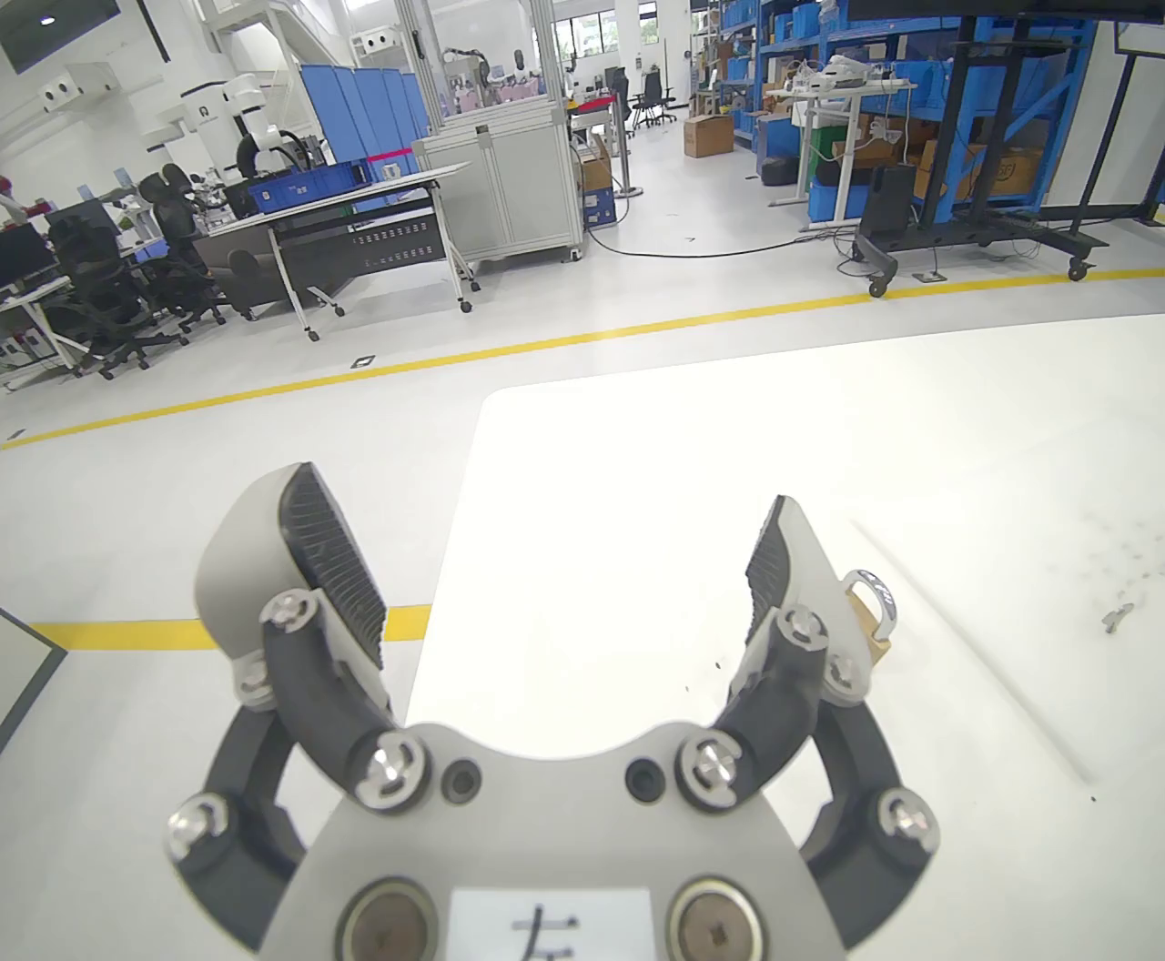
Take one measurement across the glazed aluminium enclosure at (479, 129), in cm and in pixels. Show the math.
True span ≈ 83.7 cm
Edges: (427, 135), (568, 120)
Apparent span = sqrt((568 - 427)^2 + (135 - 120)^2) = 142 px
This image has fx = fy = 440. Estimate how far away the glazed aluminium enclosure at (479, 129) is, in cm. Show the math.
Depth = focal length * true span / apparent span = 440 * 83.7 / 142 = 259.4 cm
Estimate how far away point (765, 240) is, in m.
2.62
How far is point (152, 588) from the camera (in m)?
1.38
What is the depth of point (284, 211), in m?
2.24
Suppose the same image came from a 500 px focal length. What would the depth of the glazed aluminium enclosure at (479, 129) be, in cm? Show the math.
Depth = focal length * true span / apparent span = 500 * 83.7 / 142 = 294.7 cm
